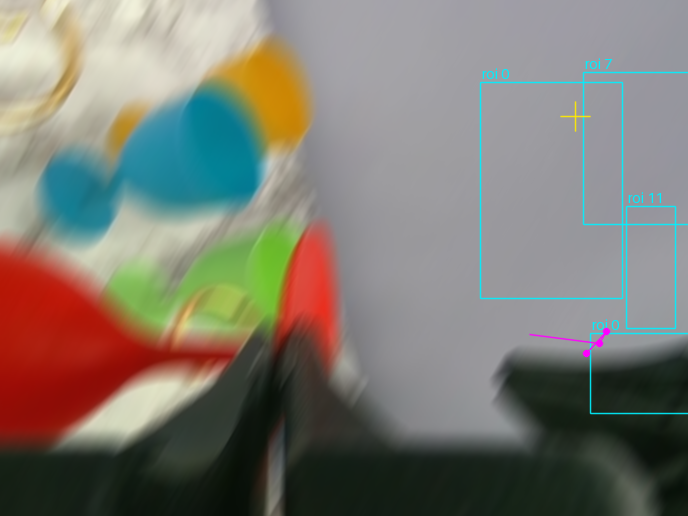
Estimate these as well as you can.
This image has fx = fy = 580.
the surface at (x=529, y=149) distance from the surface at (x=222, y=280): 45 centimetres.
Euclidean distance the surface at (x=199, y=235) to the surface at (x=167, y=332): 12 centimetres.
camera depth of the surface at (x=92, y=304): 18 centimetres.
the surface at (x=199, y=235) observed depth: 60 centimetres.
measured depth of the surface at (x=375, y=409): 89 centimetres.
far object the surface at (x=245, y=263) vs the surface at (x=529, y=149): The surface at (x=529, y=149).
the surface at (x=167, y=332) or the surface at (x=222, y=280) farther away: The surface at (x=167, y=332).
